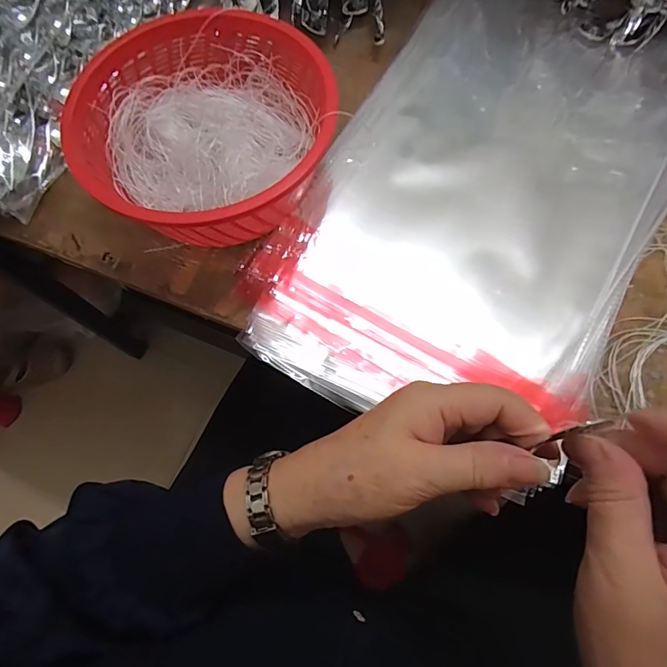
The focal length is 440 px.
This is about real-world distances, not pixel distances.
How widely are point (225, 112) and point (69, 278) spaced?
0.74m

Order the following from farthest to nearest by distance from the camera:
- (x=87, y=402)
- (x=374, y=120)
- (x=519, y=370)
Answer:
(x=87, y=402) → (x=374, y=120) → (x=519, y=370)

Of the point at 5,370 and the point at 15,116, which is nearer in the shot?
the point at 15,116

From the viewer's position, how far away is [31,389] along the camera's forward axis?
3.289 feet

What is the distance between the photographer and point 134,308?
101.2cm

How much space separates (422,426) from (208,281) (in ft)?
0.67

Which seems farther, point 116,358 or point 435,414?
point 116,358

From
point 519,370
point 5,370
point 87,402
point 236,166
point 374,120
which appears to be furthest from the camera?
point 87,402

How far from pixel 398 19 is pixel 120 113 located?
0.27 metres

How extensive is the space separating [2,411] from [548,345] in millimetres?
1154

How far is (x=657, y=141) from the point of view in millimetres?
358

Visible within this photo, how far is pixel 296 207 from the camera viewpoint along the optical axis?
13.22 inches

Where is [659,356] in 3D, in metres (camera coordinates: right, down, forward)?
(0.226, 0.016, 0.307)

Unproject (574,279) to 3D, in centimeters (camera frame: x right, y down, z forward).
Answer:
(17.3, -3.8, 31.9)

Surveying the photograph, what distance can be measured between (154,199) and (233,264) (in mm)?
78

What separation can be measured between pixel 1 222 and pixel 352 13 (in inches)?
14.27

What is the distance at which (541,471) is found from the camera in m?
0.20

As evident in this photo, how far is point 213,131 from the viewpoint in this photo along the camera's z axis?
1.086 feet

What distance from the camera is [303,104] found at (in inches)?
13.36

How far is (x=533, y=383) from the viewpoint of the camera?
285 millimetres

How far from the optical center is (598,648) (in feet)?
0.56

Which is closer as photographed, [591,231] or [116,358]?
[591,231]

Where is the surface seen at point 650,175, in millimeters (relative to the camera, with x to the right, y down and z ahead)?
(241, -119, 340)
